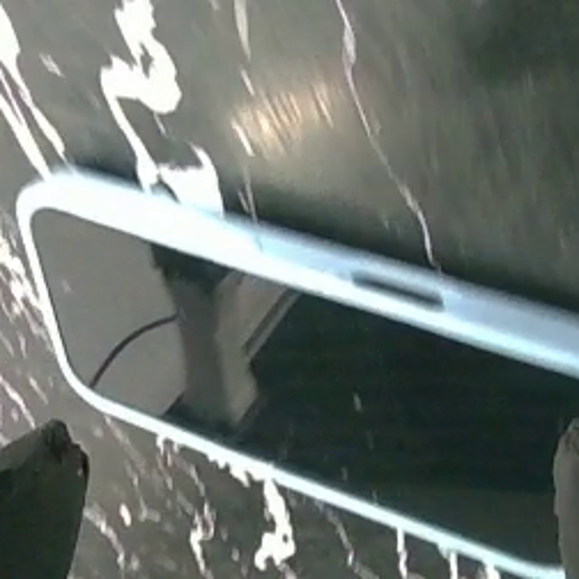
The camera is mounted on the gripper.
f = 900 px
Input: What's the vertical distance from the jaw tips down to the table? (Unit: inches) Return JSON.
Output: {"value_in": 2.2}
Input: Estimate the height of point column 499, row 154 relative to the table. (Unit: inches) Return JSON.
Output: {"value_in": 0.0}
